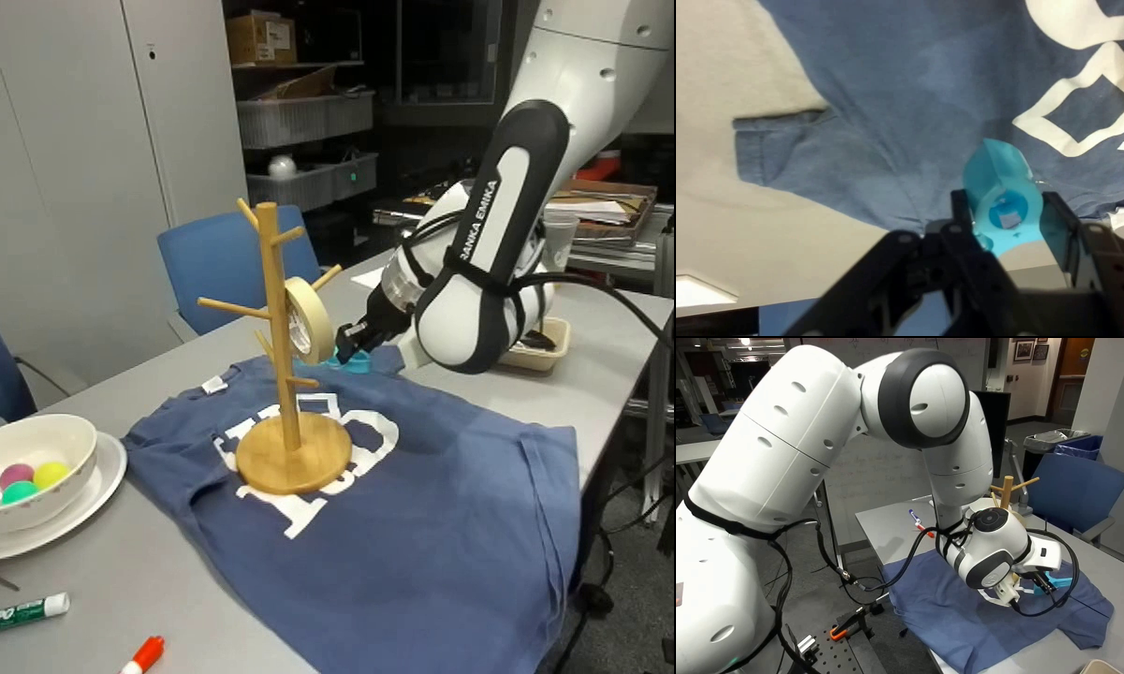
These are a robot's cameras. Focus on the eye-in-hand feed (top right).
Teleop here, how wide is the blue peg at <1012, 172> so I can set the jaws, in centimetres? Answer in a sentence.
The blue peg at <1012, 172> is approximately 3.0 centimetres in width.

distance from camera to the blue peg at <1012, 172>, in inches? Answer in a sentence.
From the lens, the blue peg at <1012, 172> is about 5.8 inches away.

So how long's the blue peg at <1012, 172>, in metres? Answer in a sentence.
The real-world length of the blue peg at <1012, 172> comes to approximately 0.052 metres.

